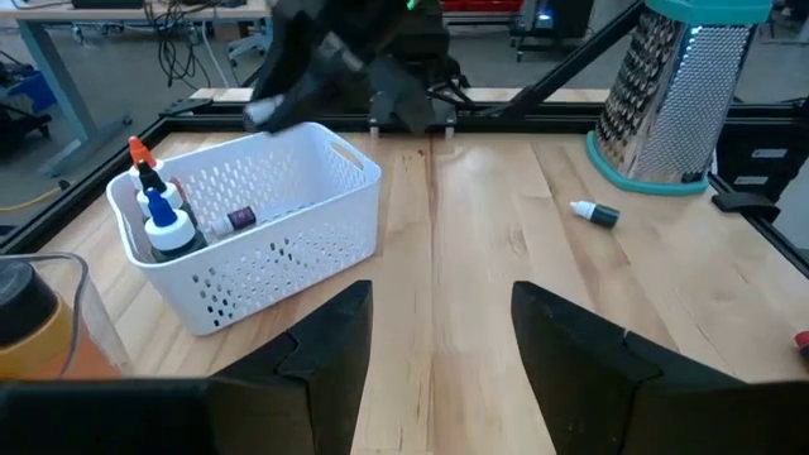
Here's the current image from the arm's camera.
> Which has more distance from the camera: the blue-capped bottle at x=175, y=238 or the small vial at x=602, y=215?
The small vial.
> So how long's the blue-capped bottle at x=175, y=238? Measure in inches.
About 1.5 inches.
